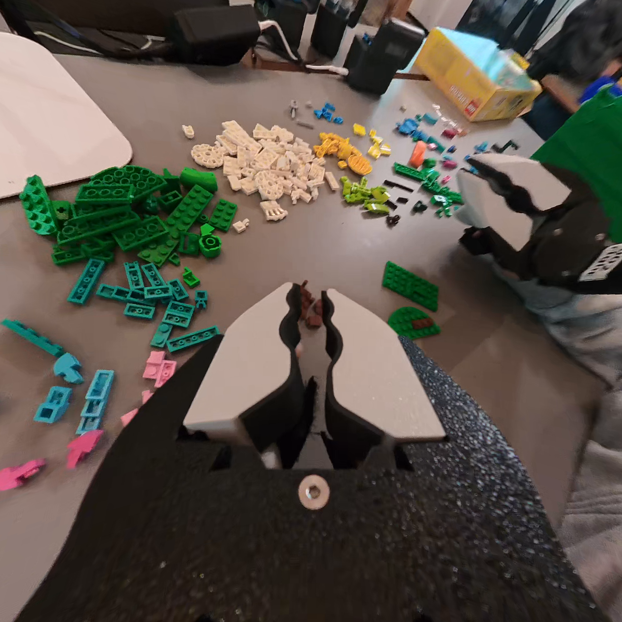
(1) Which has more distance from the camera: the spot at (433, 167) or the spot at (463, 382)?
Solution: the spot at (433, 167)
(2) Between the spot at (216, 208) and the spot at (188, 405), which is at greater depth?
Solution: the spot at (216, 208)
(3) For this image, determine the depth of the spot at (109, 563).
Solution: 41 millimeters
(4) Tell me whether the spot at (470, 3) is closer to the camera than the spot at (413, 72).
Solution: no
(5) Estimate the real-world distance between the spot at (188, 405) and the spot at (109, 563).
Solution: 32 millimeters
